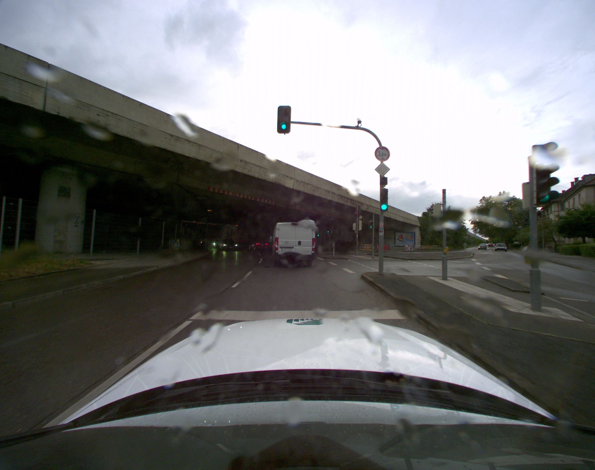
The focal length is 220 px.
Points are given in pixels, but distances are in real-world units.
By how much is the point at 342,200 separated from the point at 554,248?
31.6m

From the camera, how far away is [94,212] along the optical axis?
33.2 feet

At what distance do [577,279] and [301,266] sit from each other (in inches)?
438

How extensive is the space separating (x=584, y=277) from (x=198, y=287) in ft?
51.1

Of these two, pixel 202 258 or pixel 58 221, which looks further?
pixel 202 258

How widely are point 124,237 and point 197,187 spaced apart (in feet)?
74.2

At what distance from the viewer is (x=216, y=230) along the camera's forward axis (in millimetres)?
51210

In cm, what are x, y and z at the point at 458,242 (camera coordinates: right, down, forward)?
(4722, 254, 6699)

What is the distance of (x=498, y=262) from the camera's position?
1484 centimetres

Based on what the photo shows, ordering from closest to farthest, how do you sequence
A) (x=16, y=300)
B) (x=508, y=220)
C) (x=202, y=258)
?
(x=16, y=300) → (x=202, y=258) → (x=508, y=220)

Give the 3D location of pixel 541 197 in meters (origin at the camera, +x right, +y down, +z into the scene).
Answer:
(4.91, -0.74, 4.55)

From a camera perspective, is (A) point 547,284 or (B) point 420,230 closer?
(A) point 547,284

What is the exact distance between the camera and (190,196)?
1743 cm

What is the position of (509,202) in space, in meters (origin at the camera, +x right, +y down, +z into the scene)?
(64.10, -9.39, 68.49)

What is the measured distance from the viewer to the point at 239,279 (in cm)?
779

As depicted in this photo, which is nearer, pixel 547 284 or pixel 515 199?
pixel 547 284

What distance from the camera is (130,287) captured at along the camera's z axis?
6422mm

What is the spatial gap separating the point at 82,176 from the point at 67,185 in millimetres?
841

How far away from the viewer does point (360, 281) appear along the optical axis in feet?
24.5

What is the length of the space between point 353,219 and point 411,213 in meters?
15.8

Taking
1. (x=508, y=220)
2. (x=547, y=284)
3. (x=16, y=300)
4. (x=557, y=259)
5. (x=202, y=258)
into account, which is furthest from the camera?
(x=508, y=220)

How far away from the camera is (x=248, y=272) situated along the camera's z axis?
29.8 ft

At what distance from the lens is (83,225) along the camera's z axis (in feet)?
37.6
